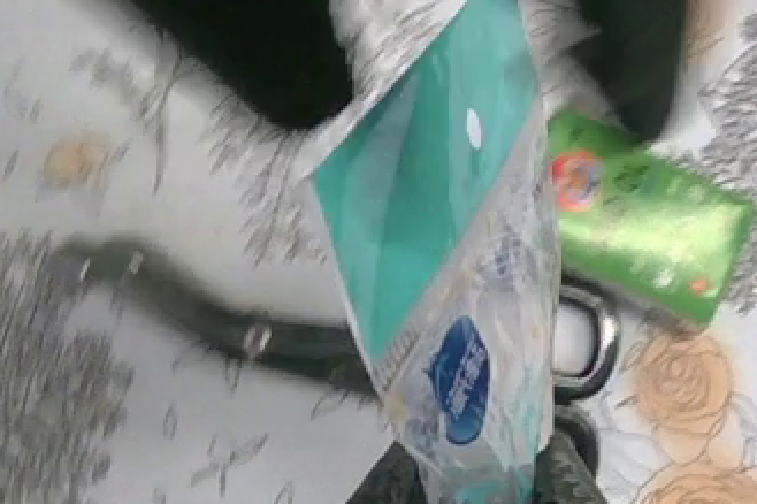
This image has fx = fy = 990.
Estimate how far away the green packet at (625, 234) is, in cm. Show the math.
True size ~ 3.6 cm
Endpoints: (602, 285), (660, 158)
Size in the image = sqrt((660 - 602)**2 + (285 - 158)**2) = 140 px
Depth = focal length * true size / size in the image = 990 * 3.6 / 140 = 25.5 cm
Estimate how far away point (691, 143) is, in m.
0.27
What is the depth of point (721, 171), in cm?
26.8
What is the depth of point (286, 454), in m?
0.25
